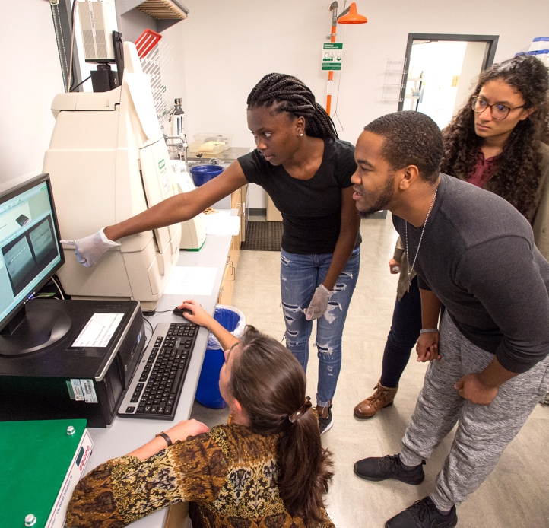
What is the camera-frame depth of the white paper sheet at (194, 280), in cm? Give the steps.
Edges: (169, 281), (214, 282)
True size across the line of sight ~ 18.4 cm
Apparent size = sqrt((214 - 169)**2 + (282 - 281)**2) = 45 px
Focal length ~ 380 px
Distance from the camera = focal length * true size / apparent size = 380 * 18.4 / 45 = 155.4 cm
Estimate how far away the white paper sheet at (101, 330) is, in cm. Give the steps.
Edges: (71, 347), (124, 313)
True size across the line of sight ~ 15.7 cm
Apparent size = sqrt((124 - 71)**2 + (347 - 313)**2) = 63 px
Distance from the camera = focal length * true size / apparent size = 380 * 15.7 / 63 = 94.7 cm
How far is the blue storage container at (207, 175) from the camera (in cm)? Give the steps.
Edges: (192, 178), (223, 167)
True size across the line of sight ~ 23.6 cm
Apparent size = sqrt((223 - 192)**2 + (178 - 167)**2) = 33 px
Distance from the camera = focal length * true size / apparent size = 380 * 23.6 / 33 = 271.8 cm
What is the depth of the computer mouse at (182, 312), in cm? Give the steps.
Edges: (172, 311), (191, 313)
True size across the line of sight ~ 6.7 cm
Apparent size = sqrt((191 - 172)**2 + (313 - 311)**2) = 19 px
Distance from the camera = focal length * true size / apparent size = 380 * 6.7 / 19 = 134.0 cm
